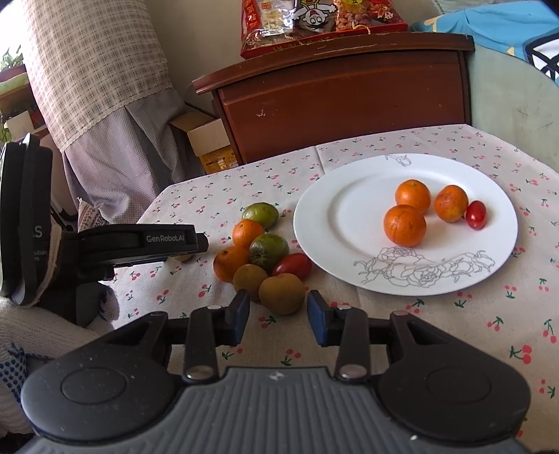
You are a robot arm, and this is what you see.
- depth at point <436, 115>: 35.6 cm.
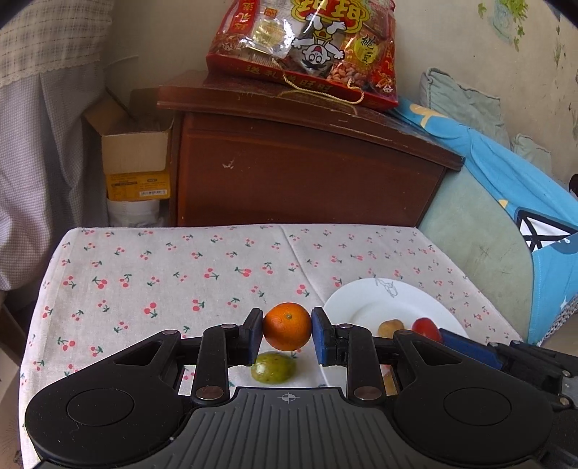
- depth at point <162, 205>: 47.9 cm.
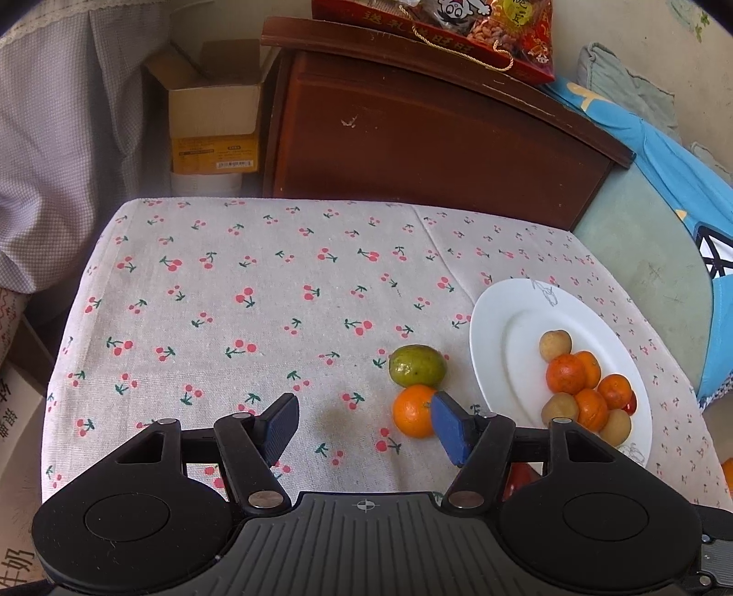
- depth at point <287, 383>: 18.8 cm.
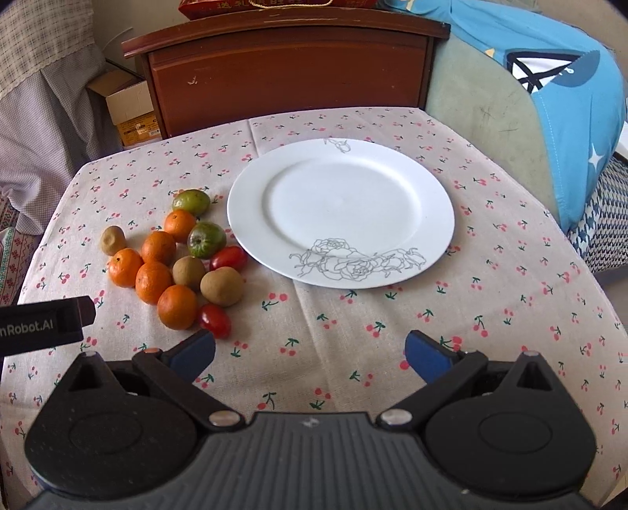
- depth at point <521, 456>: 3.6 cm.
